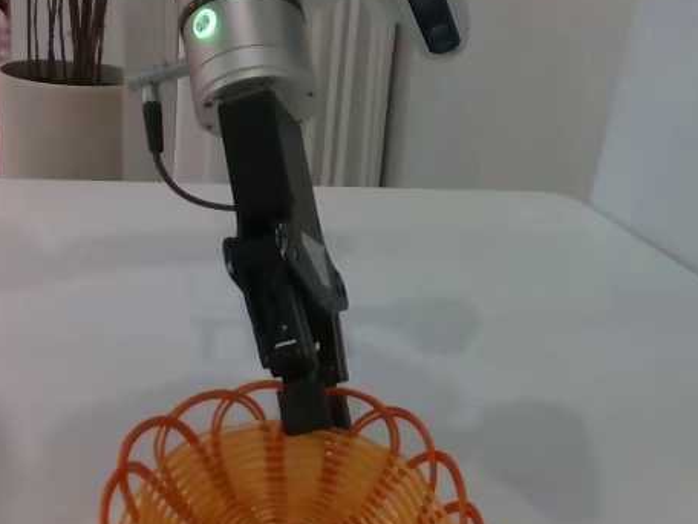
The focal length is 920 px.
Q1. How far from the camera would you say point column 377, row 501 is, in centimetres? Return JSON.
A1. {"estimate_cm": 35.2}

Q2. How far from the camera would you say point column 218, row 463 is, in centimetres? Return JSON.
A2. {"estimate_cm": 36.5}

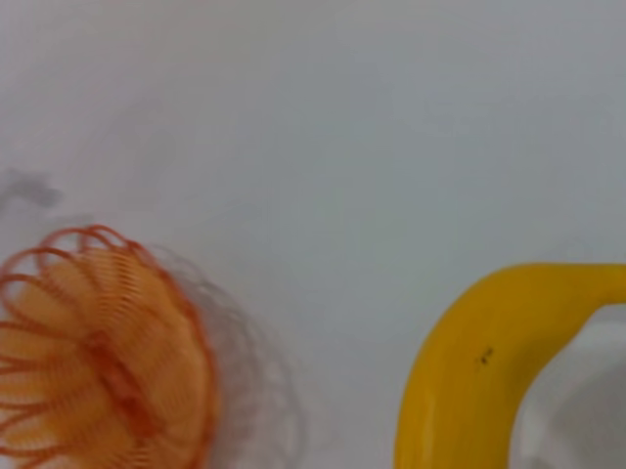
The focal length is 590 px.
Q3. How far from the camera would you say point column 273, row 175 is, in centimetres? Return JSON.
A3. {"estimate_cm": 37.9}

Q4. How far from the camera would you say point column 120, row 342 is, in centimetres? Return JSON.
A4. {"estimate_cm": 33.6}

